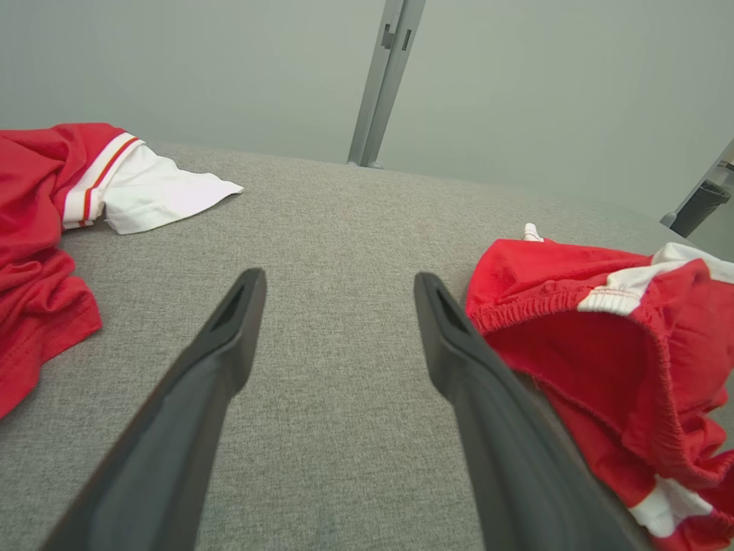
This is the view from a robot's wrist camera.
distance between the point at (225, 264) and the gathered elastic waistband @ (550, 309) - 19.7 cm
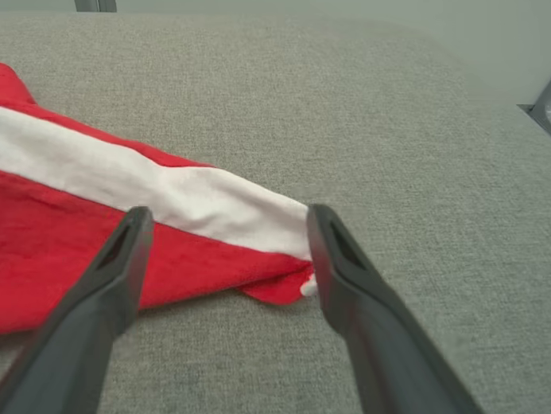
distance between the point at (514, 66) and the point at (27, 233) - 96.5 cm
